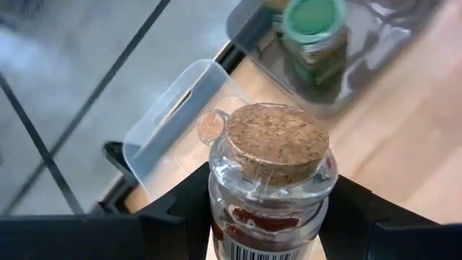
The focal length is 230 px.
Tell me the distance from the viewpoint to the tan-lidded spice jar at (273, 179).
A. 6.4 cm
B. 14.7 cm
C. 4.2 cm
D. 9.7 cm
A. 6.4 cm
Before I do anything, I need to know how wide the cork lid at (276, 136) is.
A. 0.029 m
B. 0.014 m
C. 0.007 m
A. 0.029 m
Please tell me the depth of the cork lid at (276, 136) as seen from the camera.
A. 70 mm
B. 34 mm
A. 70 mm
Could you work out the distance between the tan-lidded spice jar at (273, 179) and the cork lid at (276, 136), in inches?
0.5 in
